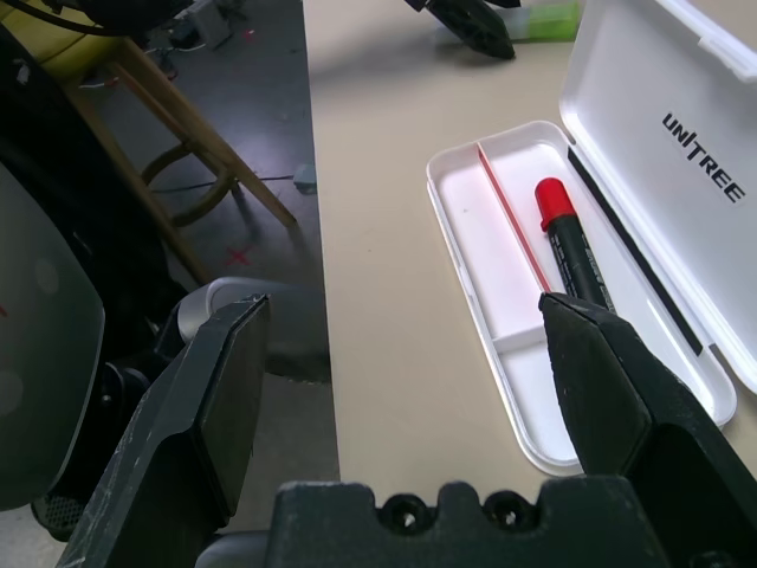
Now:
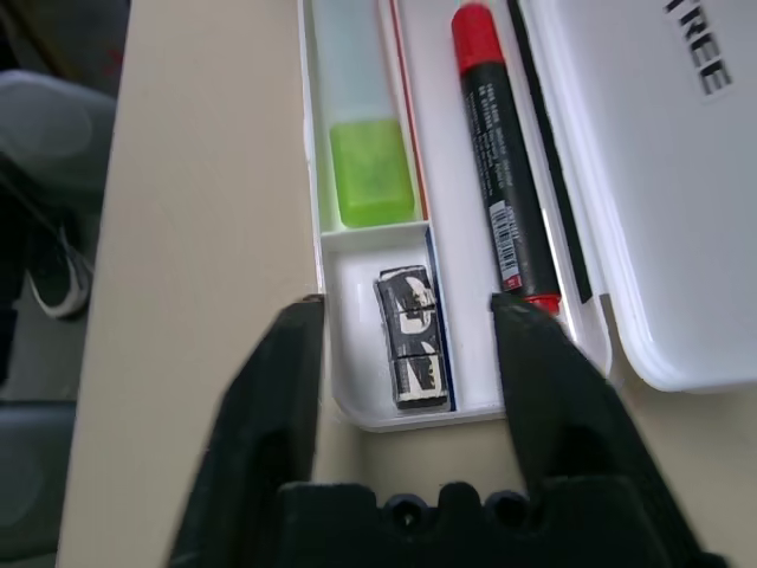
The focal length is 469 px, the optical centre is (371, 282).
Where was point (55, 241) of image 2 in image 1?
hidden
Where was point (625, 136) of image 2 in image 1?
[689, 236]
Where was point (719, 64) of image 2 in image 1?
[734, 185]
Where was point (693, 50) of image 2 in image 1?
[714, 179]
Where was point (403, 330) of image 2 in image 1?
hidden
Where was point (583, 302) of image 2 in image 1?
[698, 355]
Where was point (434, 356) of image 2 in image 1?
hidden
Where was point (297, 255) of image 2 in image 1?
[473, 359]
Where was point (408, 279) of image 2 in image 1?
hidden
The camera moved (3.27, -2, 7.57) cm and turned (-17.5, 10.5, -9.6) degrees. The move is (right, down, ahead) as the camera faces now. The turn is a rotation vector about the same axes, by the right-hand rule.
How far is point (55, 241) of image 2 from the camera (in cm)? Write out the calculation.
In image 1: hidden, so can't triangulate
Depth by eye ≈ 98.3 cm
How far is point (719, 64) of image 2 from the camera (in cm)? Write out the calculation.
In image 1: (734, 185)
Lens distortion: small
With the camera's turn undone = (734, 185) rotated by (17.5, -10.5, 9.6) degrees = (659, 100)
Disparity in x = 659 − 719 = -60 px
Pixels from centre = 659 − 371 = 288 px
Depth = (focal length × move right − pixels from centre × move ahead) / disparity = (469 × 3.27 − 288 × 7.57) / (-60) = (1533.63 − 2180.16) / (-60) = -646.53 / (-60) = 10.8 cm
